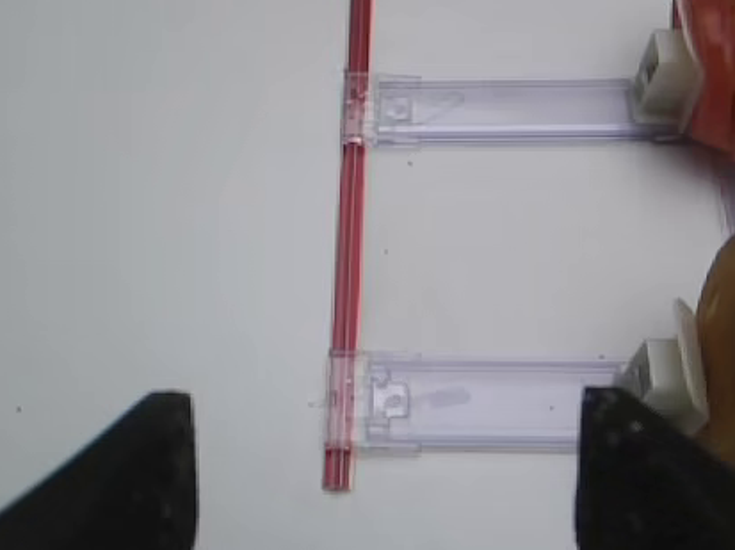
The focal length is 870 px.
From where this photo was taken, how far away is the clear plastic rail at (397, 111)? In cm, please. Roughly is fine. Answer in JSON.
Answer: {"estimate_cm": 41}
